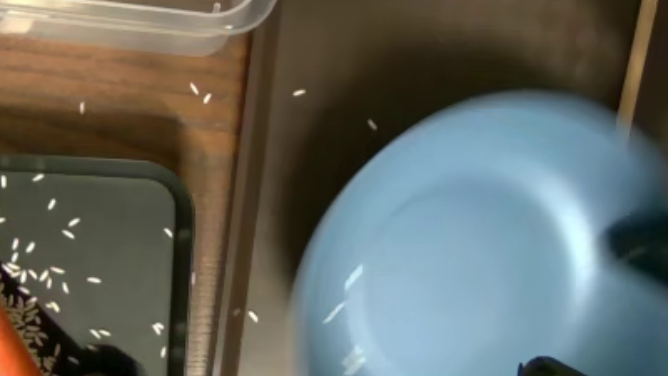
(1) Estimate the distance between the camera and the spot at (336, 371).
Solution: about 29.8 centimeters
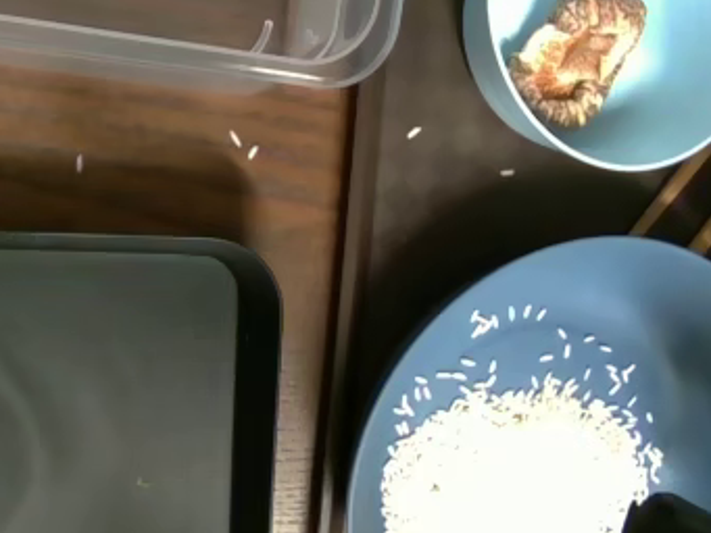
(2) Estimate the distance between the camera and the spot at (474, 432).
Solution: about 29.8 centimeters
